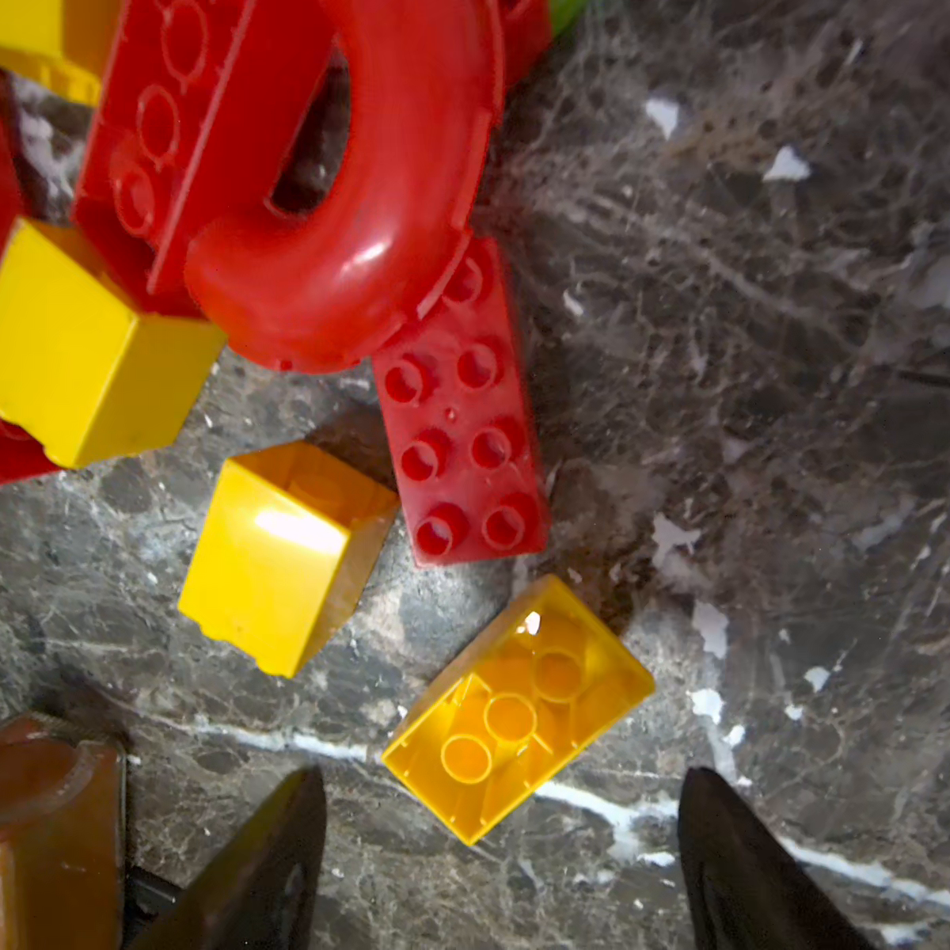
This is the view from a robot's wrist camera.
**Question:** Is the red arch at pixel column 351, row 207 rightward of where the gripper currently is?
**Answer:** No.

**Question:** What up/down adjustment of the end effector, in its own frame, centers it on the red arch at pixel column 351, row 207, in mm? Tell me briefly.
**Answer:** The gripper should go 87 mm up.

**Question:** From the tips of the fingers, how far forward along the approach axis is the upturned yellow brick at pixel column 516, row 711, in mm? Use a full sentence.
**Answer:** Along where the gripper points, the separation between its tips and the upturned yellow brick at pixel column 516, row 711 is 30 mm.

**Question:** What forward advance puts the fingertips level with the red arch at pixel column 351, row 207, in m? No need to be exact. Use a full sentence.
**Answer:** For the fingertips to be even with the red arch at pixel column 351, row 207, the arm must advance 0.05 m.

